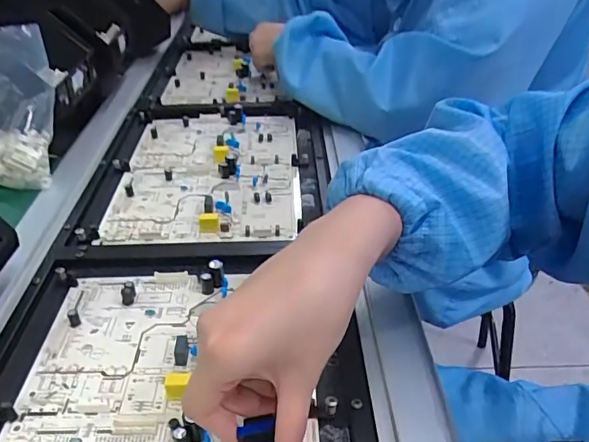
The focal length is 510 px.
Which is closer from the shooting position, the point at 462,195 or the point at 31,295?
the point at 462,195

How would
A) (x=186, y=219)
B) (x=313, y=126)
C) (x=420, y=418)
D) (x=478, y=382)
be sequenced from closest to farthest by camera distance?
(x=420, y=418)
(x=186, y=219)
(x=478, y=382)
(x=313, y=126)

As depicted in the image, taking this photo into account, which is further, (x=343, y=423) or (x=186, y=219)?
(x=186, y=219)

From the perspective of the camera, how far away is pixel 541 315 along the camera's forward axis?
4.089 ft

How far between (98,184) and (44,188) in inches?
2.44

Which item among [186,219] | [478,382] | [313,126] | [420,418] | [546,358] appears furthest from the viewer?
[546,358]

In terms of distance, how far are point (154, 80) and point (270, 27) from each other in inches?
8.10

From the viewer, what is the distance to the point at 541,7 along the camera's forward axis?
1.982 ft

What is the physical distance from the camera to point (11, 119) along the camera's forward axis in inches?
21.99

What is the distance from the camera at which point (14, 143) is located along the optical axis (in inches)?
20.68

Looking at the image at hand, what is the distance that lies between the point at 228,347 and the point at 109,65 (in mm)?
625

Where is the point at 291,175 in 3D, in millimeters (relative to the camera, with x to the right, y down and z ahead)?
(-5, -50, 582)

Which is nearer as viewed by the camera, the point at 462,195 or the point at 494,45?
the point at 462,195

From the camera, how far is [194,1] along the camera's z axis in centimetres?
94.5

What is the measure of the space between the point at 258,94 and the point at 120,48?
222 mm

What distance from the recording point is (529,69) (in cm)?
64.7

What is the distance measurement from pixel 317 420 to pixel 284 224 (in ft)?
0.733

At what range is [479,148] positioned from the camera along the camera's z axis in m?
0.338

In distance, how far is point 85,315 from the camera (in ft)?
1.278

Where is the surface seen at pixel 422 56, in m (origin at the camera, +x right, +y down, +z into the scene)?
(0.142, -0.181, 0.593)

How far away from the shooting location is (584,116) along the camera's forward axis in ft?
1.083

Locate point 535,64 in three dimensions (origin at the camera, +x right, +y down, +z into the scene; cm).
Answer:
(29.0, -18.5, 64.6)

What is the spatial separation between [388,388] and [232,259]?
0.181 meters
